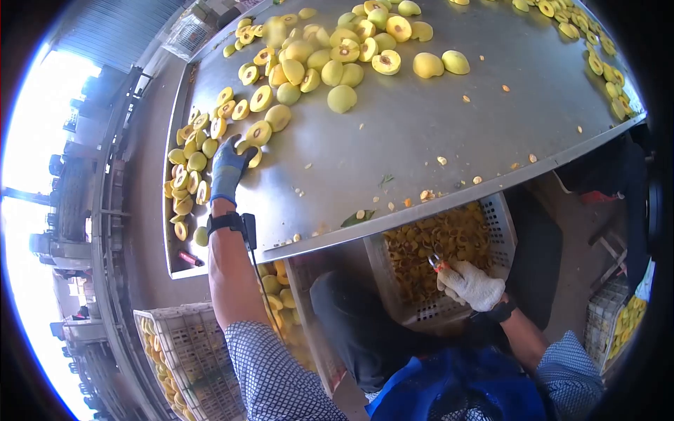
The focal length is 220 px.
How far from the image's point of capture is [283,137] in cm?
47.3

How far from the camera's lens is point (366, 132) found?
1.283 ft

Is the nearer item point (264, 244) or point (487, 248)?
point (264, 244)

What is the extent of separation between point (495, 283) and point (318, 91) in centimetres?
55.1

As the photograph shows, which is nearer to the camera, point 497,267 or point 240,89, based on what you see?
point 497,267

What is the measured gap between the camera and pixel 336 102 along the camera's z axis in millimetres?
407

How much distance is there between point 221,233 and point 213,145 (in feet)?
1.311

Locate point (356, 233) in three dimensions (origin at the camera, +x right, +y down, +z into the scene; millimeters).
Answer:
(37, 38, 327)

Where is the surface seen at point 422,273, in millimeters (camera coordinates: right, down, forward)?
(283, 204, 608)

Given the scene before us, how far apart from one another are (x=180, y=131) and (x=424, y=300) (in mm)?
1030

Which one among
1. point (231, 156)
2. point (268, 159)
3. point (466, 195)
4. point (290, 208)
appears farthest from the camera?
point (268, 159)

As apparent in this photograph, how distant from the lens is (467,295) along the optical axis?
0.313 m

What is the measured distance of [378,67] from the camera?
0.370 metres

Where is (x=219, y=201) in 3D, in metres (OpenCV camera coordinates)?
(-0.188, -0.012, 0.326)

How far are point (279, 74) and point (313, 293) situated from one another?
508 millimetres

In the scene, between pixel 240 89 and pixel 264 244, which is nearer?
pixel 264 244

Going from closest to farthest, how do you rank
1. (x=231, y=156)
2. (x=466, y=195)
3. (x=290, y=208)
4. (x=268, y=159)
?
(x=466, y=195) < (x=231, y=156) < (x=290, y=208) < (x=268, y=159)

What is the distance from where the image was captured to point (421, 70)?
1.137 ft

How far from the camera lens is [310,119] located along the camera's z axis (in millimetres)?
449

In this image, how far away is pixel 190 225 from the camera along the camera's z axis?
594 millimetres

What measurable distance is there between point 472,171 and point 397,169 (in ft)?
0.448

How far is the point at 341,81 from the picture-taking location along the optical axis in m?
0.405

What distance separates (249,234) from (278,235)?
79mm
